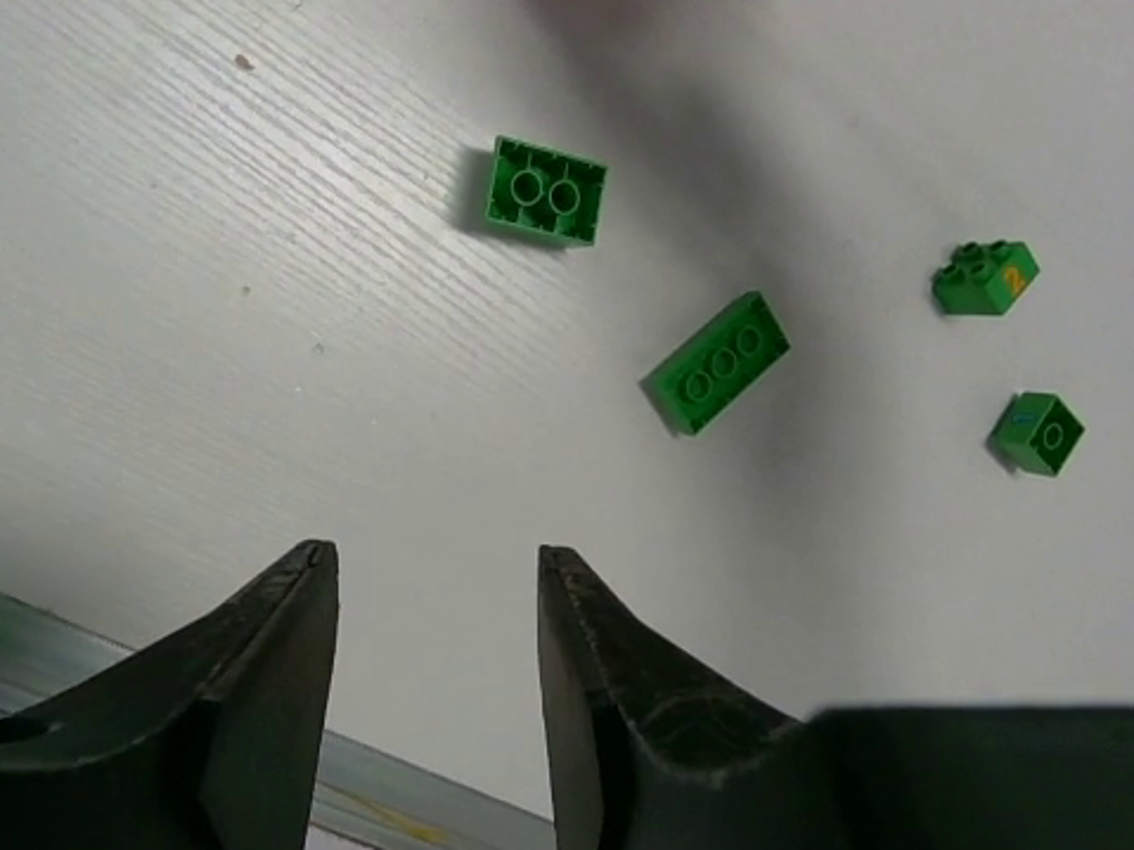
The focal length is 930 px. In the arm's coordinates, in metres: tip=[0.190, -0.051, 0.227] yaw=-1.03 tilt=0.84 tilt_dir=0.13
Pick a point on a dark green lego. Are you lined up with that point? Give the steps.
Dark green lego: pixel (545, 190)
Spot straight below the gripper: (220, 432)
Offset right in the picture ≈ 0.123 m
Offset up in the picture ≈ 0.093 m
Picture right, in the arm's axes = (cos(yaw), sin(yaw)) = (cos(-1.03), sin(-1.03)) = (0.515, -0.857)
Picture up, in the arm's axes = (-sin(yaw), cos(yaw)) = (0.857, 0.515)
Move = offset right × picture right + offset up × picture up = 0.123 × (0.515, -0.857) + 0.093 × (0.857, 0.515) = (0.143, -0.058) m
New position = tip + move = (0.190, -0.051) + (0.143, -0.058) = (0.333, -0.109) m
Length of the move = √(0.143² + (-0.058)²) = 0.154 m
Lined up (within 0.02 m)? 0.154 ≥ 0.02, so no
